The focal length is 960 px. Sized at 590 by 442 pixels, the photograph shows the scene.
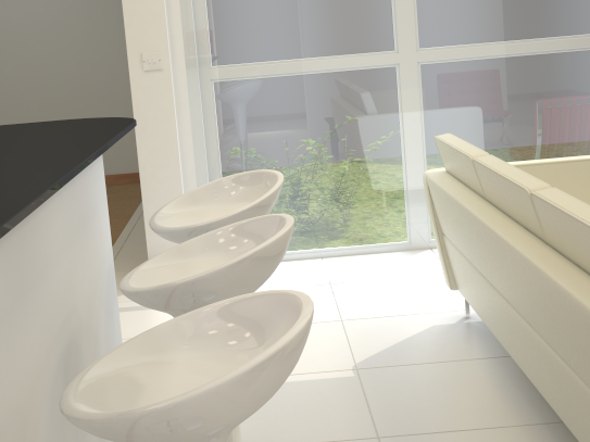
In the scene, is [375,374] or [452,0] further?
[452,0]

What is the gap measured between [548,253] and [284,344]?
163cm

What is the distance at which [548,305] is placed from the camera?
9.28 ft

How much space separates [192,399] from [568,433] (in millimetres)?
2337

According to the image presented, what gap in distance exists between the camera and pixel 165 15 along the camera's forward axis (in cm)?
571

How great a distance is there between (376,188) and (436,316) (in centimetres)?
148

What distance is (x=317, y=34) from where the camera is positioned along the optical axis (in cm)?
593

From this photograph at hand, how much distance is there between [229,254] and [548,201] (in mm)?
960

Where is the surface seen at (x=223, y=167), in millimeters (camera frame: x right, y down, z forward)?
(-454, -338, 6068)

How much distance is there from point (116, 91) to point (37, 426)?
8.19 meters

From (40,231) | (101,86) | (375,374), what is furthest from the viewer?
(101,86)

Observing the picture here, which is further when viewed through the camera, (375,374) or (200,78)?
(200,78)

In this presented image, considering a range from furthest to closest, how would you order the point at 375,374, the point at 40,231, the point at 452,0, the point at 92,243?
the point at 452,0 > the point at 375,374 > the point at 92,243 > the point at 40,231

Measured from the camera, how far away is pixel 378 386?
399 centimetres

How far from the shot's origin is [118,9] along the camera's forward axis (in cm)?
976

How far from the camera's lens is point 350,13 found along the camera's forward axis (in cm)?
591

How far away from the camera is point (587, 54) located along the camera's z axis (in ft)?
19.8

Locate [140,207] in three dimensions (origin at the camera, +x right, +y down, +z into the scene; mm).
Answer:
(-1373, -117, 8522)

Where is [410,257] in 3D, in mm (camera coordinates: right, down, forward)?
(712, 225, 6024)

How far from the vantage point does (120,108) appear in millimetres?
9959

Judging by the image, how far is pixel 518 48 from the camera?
5.99 m

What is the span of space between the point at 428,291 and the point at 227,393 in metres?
3.91

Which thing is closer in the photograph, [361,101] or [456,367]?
[456,367]
